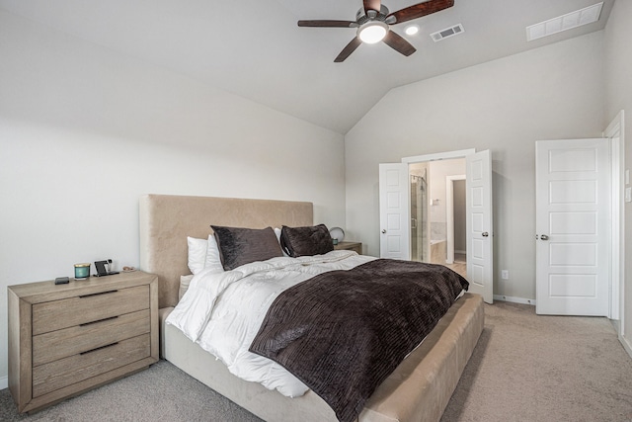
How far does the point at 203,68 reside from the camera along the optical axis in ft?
10.5

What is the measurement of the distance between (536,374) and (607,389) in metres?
0.39

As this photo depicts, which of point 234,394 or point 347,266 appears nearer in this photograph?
point 234,394

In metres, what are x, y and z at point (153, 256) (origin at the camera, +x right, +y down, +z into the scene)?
(-1.46, 0.41, 2.75)

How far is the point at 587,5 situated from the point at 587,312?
3299mm

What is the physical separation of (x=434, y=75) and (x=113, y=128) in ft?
14.1

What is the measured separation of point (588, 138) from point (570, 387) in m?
2.88

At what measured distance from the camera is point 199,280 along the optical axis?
2414 millimetres

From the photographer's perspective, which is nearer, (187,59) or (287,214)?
(187,59)

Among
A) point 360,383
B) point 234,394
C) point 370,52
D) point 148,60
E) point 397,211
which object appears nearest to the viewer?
point 360,383

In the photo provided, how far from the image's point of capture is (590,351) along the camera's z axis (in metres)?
2.63

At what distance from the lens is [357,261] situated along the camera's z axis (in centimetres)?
314

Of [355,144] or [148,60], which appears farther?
[355,144]

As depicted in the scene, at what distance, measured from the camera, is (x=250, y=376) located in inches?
67.4

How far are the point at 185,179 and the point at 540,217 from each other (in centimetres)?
409

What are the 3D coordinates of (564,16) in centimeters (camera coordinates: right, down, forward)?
(267, -209, 329)

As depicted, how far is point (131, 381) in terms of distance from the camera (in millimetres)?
2240

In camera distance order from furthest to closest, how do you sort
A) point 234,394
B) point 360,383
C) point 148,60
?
1. point 148,60
2. point 234,394
3. point 360,383

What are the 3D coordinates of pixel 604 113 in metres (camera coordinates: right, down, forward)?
(3.33, -1.13, 3.53)

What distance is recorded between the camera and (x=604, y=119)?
353cm

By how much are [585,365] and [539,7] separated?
3394 millimetres

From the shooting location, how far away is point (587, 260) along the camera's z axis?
11.5 feet

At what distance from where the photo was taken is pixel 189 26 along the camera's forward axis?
2752mm
